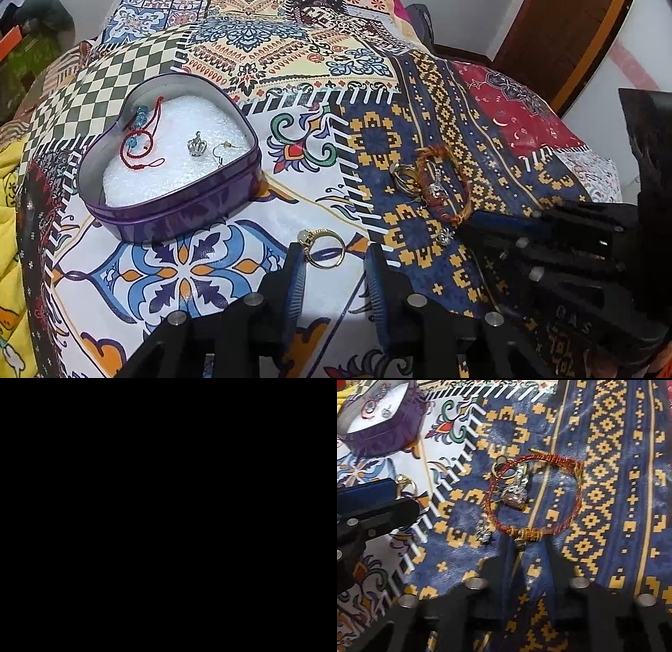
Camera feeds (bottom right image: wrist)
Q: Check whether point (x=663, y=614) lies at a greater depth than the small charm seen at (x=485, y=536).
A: no
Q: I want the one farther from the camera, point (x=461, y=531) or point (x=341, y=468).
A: point (x=341, y=468)
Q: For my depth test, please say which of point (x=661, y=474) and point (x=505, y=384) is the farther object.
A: point (x=505, y=384)
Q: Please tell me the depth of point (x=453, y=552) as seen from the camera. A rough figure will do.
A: 130 mm
